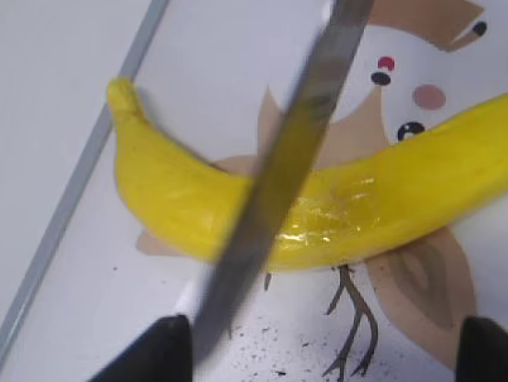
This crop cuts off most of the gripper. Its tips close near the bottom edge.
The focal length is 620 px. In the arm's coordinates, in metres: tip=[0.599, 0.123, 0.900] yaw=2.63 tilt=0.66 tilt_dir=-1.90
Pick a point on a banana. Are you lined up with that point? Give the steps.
Banana: pixel (364, 208)
Spot straight below the gripper: (362, 375)
Gap right in the picture ≈ 0.004 m
Gap up in the picture ≈ 0.055 m
Picture right, in the arm's axes = (cos(yaw), sin(yaw)) = (cos(2.63), sin(2.63)) = (-0.872, 0.490)
Picture up, in the arm's axes = (-sin(yaw), cos(yaw)) = (-0.490, -0.872)
Move = gap right × picture right + gap up × picture up = 0.004 × (-0.872, 0.490) + 0.055 × (-0.490, -0.872) = (-0.030, -0.046) m
Goal = tip + move = (0.599, 0.123) + (-0.030, -0.046) = (0.569, 0.077) m
Length of the move = √((-0.030)² + (-0.046)²) = 0.055 m
Lined up (within 0.02 m)? 0.055 ≥ 0.02, so no
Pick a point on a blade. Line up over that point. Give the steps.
Blade: pixel (297, 142)
Spot straight below the gripper: (362, 375)
Gap right in the picture ≈ -0.025 m
Gap up in the picture ≈ 0.090 m
Picture right, in the arm's axes = (cos(yaw), sin(yaw)) = (cos(2.63), sin(2.63)) = (-0.872, 0.490)
Picture up, in the arm's axes = (-sin(yaw), cos(yaw)) = (-0.490, -0.872)
Move = gap right × picture right + gap up × picture up = -0.025 × (-0.872, 0.490) + 0.090 × (-0.490, -0.872) = (-0.022, -0.091) m
Goal = tip + move = (0.599, 0.123) + (-0.022, -0.091) = (0.577, 0.032) m
Length of the move = √((-0.022)² + (-0.091)²) = 0.094 m
Lined up already (within 0.02 m)? 0.094 ≥ 0.02, so no
